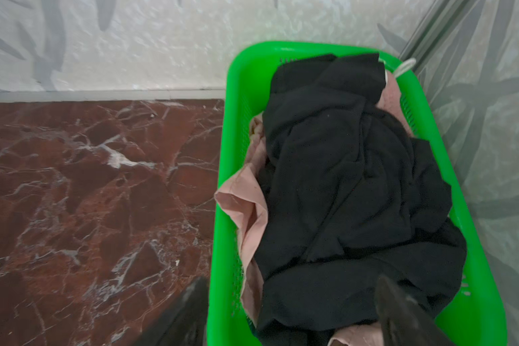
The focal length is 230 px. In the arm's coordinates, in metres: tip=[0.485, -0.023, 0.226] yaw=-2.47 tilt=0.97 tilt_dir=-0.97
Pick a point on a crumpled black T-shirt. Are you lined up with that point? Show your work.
Crumpled black T-shirt: at (351, 181)
Going straight down, the gripper lands at: (273, 287)
Offset right in the image: about 0.074 m
Offset up in the image: about 0.087 m
Image right, in the arm's axes = (cos(yaw), sin(yaw)) = (cos(-2.47), sin(-2.47)) = (-0.783, -0.622)
Image up, in the arm's axes = (-sin(yaw), cos(yaw)) = (0.622, -0.783)
Move = offset right * image right + offset up * image up = 0.074 * (-0.783, -0.622) + 0.087 * (0.622, -0.783) = (-0.004, -0.114) m
Goal = tip + move = (0.485, -0.023) + (-0.004, -0.114) = (0.481, -0.137) m
Length of the move = sqrt((-0.004)^2 + (-0.114)^2) = 0.114 m
Lined up (within 0.02 m)? 0.114 >= 0.02, so no
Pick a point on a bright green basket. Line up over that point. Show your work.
Bright green basket: at (240, 70)
Going straight down, the gripper lands at: (273, 287)
Offset right in the image: about -0.052 m
Offset up in the image: about 0.235 m
Image right, in the arm's axes = (cos(yaw), sin(yaw)) = (cos(-2.47), sin(-2.47)) = (-0.783, -0.622)
Image up, in the arm's axes = (-sin(yaw), cos(yaw)) = (0.622, -0.783)
Move = offset right * image right + offset up * image up = -0.052 * (-0.783, -0.622) + 0.235 * (0.622, -0.783) = (0.187, -0.152) m
Goal = tip + move = (0.485, -0.023) + (0.187, -0.152) = (0.672, -0.175) m
Length of the move = sqrt(0.187^2 + (-0.152)^2) = 0.241 m
Lined up already (within 0.02 m)? 0.241 >= 0.02, so no
